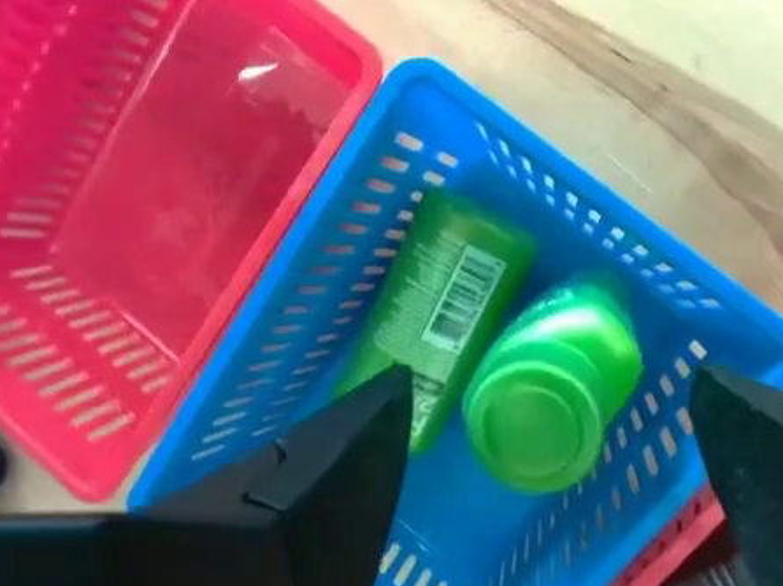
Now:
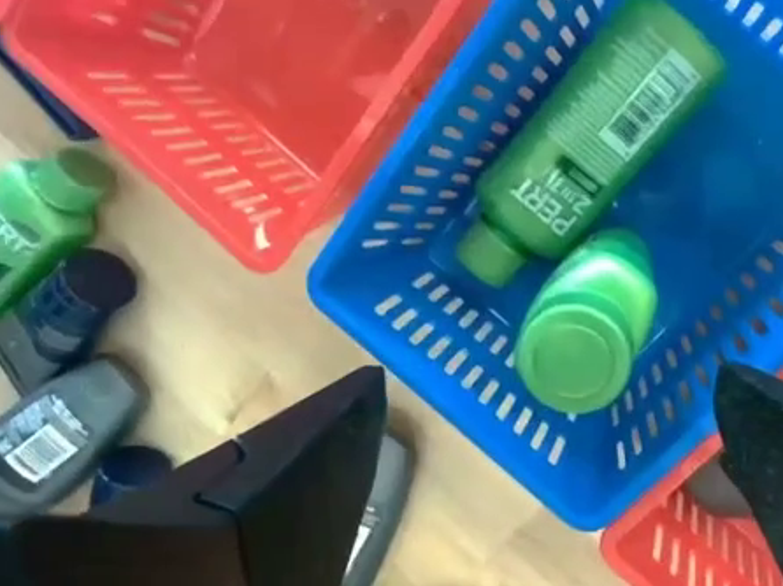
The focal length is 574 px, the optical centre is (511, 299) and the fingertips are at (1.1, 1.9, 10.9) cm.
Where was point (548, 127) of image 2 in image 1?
[375, 337]
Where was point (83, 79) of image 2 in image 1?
out of view
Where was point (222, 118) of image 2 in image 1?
[79, 311]
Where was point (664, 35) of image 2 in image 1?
[459, 235]
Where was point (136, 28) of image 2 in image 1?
out of view
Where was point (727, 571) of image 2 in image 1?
out of view
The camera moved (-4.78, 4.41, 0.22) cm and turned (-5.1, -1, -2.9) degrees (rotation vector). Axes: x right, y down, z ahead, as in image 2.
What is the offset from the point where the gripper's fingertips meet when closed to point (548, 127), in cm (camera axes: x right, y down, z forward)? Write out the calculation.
In image 1: (375, 337)
Lens distortion: small
Without the rotation = (375, 337) rotated by (5.1, 1, 2.9) degrees = (385, 279)
Shift in x = 385 − 548 = -163 px
Pixels from centre = 385 − 511 = -126 px
Depth = (focal length × move right − pixels from centre × move ahead) / shift = (574 × (-4.78) − (-126) × 0.22) / (-163) = (-2743.72 − (-27.72)) / (-163) = -2716 / (-163) = 16.7 cm
Right of the camera = (x − centre x) × depth / focal length = (548 − 511) × 16.7 / 574 = 1.1 cm
Down from the camera = (y − centre y) × depth / focal length = (127 − 299) × 16.7 / 574 = -5.0 cm
From the fingertips = (right, down, depth) − fingertips = (1.1, -5.0, 16.7) − (1.1, 1.9, 10.9) = (0.0, -6.9, 5.8) cm
Between the fingers? no
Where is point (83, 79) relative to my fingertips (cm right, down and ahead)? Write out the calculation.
In image 1: out of view, so can't triangulate
Estimated depth ≈ 17.7 cm
Right of the camera ≈ -13.4 cm
Down from the camera ≈ -6.9 cm
From the fingertips = (right, down, depth) − fingertips = (-13.4, -6.9, 17.7) − (1.1, 1.9, 10.9) = (-14.5, -8.8, 6.8) cm
Between the fingers? no
